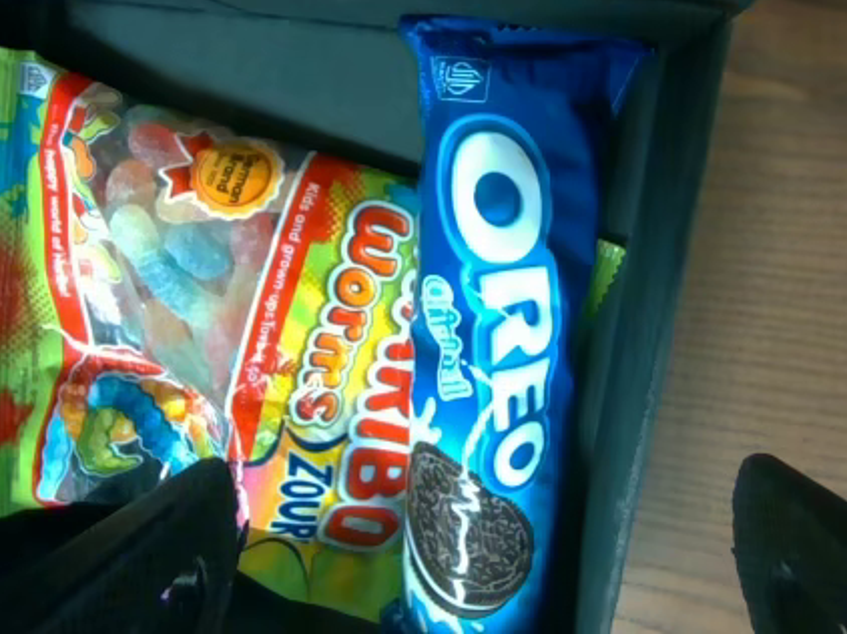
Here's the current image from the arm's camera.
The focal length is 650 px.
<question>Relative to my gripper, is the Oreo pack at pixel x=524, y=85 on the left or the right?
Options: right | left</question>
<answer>right</answer>
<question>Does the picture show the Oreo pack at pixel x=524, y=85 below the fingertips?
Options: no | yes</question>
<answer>no</answer>
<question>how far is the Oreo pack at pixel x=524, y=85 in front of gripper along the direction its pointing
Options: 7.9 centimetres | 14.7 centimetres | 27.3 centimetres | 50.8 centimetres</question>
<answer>7.9 centimetres</answer>
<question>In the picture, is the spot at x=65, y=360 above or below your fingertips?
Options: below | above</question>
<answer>above</answer>
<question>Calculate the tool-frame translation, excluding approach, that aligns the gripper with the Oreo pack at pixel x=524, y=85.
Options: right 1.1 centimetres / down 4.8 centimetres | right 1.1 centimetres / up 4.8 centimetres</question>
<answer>right 1.1 centimetres / up 4.8 centimetres</answer>
